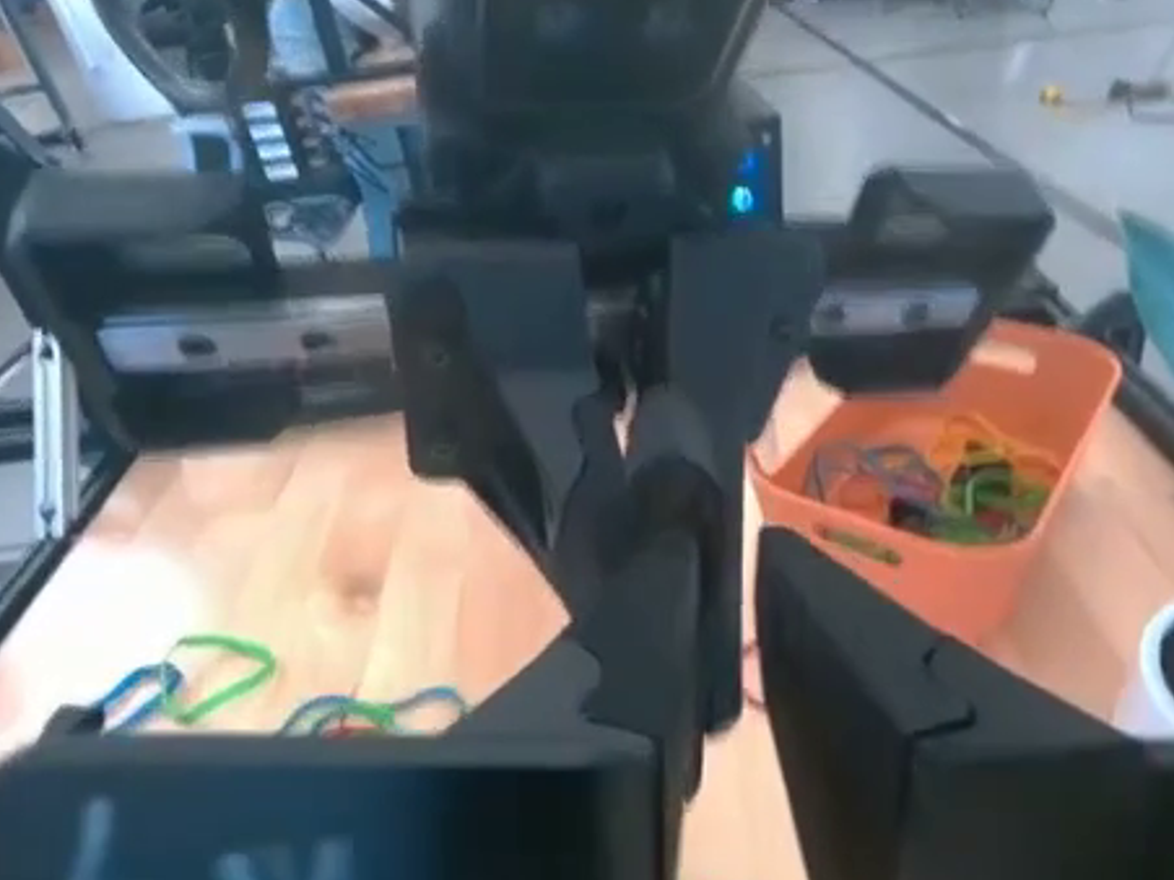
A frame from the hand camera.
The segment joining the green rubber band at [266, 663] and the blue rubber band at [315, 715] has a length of 5.4 cm.
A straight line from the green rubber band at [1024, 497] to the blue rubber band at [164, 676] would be 49.1 cm long.
